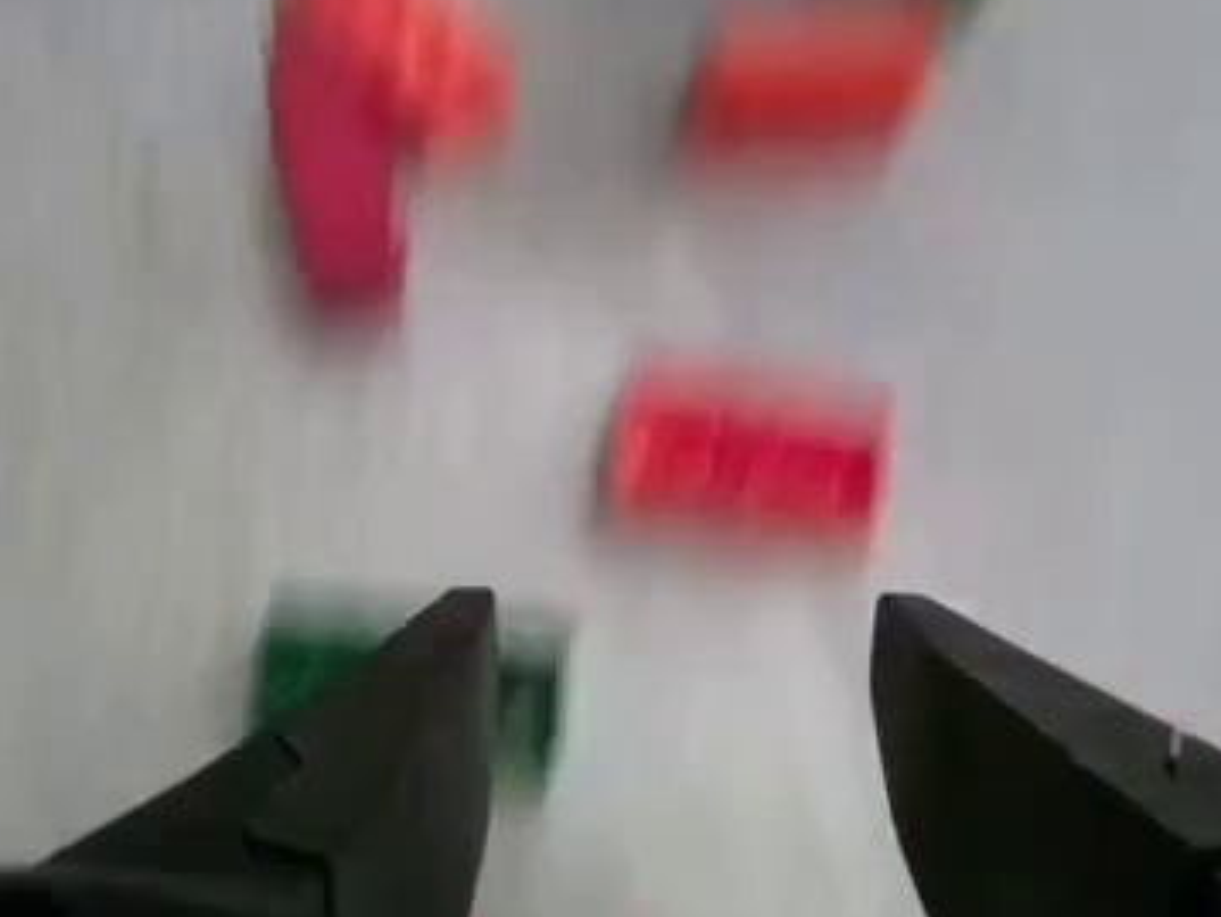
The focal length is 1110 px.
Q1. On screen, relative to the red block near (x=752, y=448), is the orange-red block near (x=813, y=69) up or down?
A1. up

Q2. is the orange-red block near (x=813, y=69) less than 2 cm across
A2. nope

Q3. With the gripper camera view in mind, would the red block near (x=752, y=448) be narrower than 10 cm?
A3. yep

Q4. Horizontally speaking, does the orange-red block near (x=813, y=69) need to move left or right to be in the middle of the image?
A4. left

